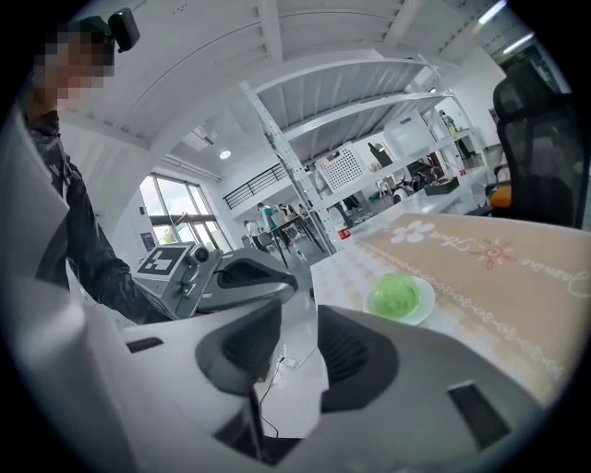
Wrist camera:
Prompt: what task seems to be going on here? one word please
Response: grasping

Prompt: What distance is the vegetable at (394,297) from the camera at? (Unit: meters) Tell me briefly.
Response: The estimated depth of the vegetable at (394,297) from the camera is 0.21 m.

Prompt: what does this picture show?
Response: a fisheye view past gripper jaws toward a table with a round green item on a white plate, with a person standing off to the left.

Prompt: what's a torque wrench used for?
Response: it tightens a bolt or nut to a specific torque so it's not too loose or too tight.

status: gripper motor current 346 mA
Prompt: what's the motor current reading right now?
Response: 346 mA

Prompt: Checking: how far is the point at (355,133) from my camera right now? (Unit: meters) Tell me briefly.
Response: The point at (355,133) lies at roughly 1.08 m from the camera.

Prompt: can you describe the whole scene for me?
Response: it's a bright indoor space with big windows, white metal shelves and a black mesh office chair on the right. a table with a tan and checked cover holds a white plate with something green and leafy-looking on it. a person in dark clothes stands on the left near another gripper-like device, and gripper jaws fill the bottom of the view.

